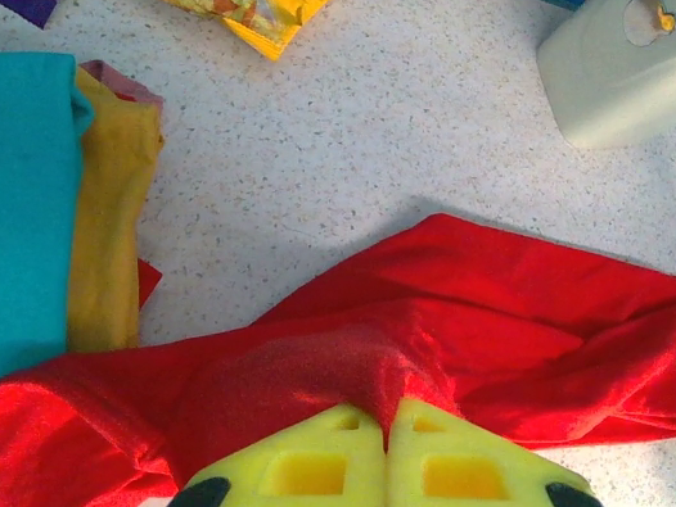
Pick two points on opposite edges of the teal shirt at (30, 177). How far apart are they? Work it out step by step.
Physical span ≈ 13.2 cm
Endpoints: (30, 54), (30, 365)
Span in pixels = 365 - 54 = 311 px
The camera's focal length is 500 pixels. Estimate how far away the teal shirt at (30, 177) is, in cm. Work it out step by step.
Distance from the camera = focal length * physical span / span in pixels = 500 * 13.2 / 311 = 21.2 cm
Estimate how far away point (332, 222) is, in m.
0.361
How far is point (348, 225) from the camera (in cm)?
36.5
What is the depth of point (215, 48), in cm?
36.2
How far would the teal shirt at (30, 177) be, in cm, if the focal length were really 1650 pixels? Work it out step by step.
Distance from the camera = focal length * physical span / span in pixels = 1650 * 13.2 / 311 = 70.0 cm
